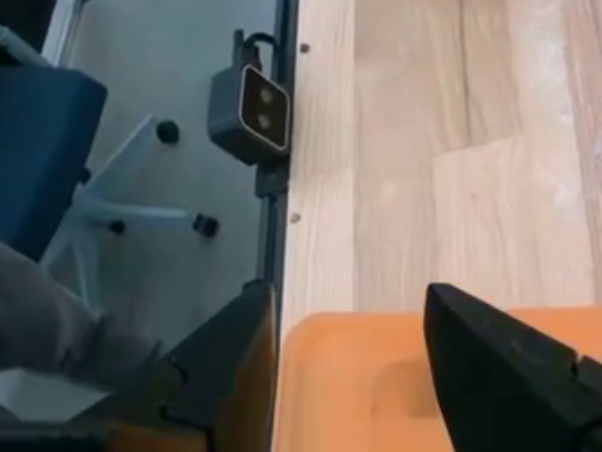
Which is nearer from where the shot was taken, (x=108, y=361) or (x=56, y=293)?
(x=56, y=293)

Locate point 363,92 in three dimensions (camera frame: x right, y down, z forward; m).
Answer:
(0.038, -0.082, 0.351)

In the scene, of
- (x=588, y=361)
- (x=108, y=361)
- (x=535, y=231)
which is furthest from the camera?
(x=108, y=361)

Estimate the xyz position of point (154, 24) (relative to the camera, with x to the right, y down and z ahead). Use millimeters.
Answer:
(-529, -728, 2052)

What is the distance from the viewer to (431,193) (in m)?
0.304

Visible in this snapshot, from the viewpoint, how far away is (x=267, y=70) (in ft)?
1.346

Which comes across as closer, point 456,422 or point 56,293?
point 456,422

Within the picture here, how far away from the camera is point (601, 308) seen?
0.803 ft

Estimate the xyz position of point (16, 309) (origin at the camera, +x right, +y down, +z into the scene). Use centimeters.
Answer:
(-43.0, 12.7, 87.1)

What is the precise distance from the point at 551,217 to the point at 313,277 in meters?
0.128

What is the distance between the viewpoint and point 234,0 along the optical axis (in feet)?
6.050

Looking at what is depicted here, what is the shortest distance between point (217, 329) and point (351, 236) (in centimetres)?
24.2

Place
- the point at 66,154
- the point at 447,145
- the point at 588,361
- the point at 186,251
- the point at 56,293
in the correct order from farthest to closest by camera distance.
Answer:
the point at 186,251 → the point at 66,154 → the point at 56,293 → the point at 447,145 → the point at 588,361

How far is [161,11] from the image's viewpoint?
2059 millimetres

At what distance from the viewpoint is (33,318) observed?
90.0 cm

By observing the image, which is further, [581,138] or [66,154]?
[66,154]

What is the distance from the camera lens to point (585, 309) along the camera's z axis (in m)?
0.248

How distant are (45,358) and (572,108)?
3.021 feet

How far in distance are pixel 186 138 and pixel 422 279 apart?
1.515 m

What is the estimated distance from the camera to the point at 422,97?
32.7 centimetres

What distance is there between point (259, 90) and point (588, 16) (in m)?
0.182

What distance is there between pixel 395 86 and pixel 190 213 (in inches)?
49.55

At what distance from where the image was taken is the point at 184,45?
6.247 feet
